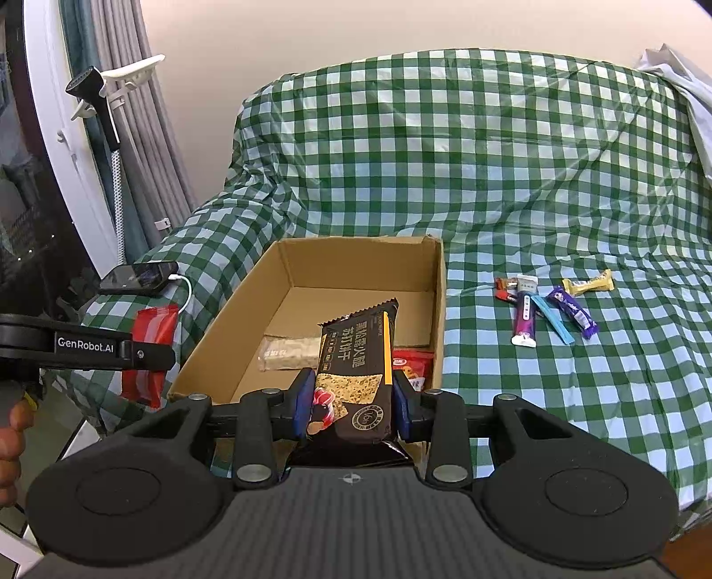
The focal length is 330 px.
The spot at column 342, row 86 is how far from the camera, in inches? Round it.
Approx. 25 inches.
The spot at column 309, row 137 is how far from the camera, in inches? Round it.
Approx. 28 inches.
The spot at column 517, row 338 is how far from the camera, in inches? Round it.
Approx. 18 inches.
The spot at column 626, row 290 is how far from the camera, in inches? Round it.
Approx. 18 inches.
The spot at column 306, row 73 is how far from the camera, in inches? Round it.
Approx. 26 inches.
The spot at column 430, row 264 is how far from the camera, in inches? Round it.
Approx. 20 inches.
